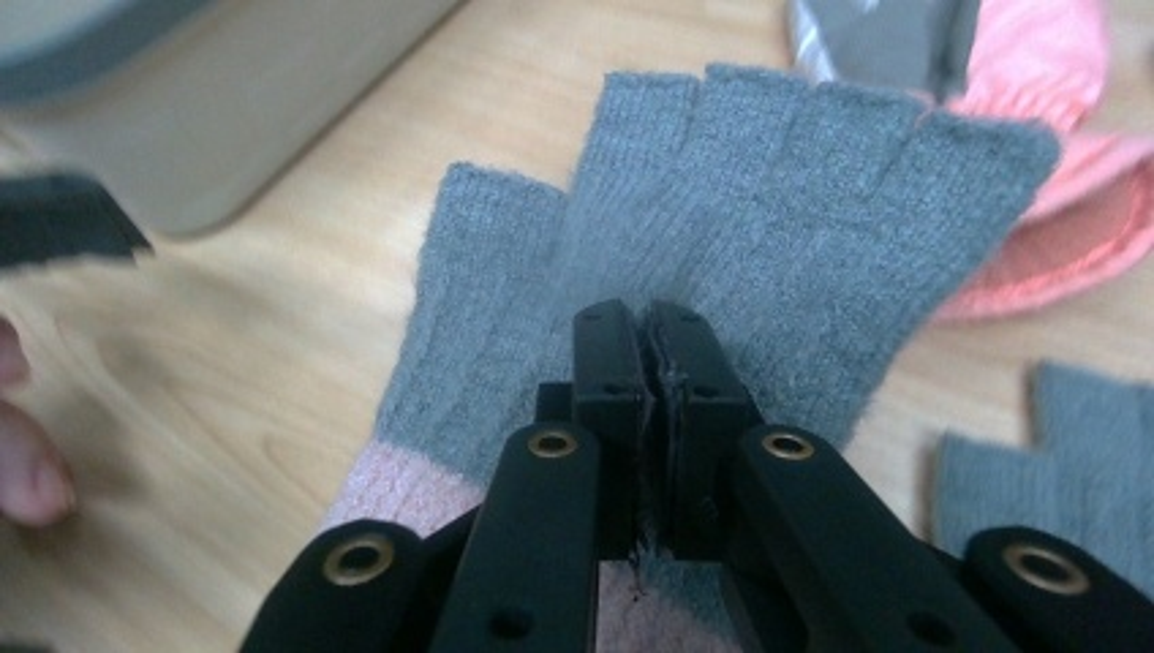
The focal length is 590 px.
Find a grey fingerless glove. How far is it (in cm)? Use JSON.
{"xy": [760, 232], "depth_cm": 14.8}
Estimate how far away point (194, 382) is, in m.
0.21
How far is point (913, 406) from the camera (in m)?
0.18
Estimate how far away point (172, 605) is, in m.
0.17
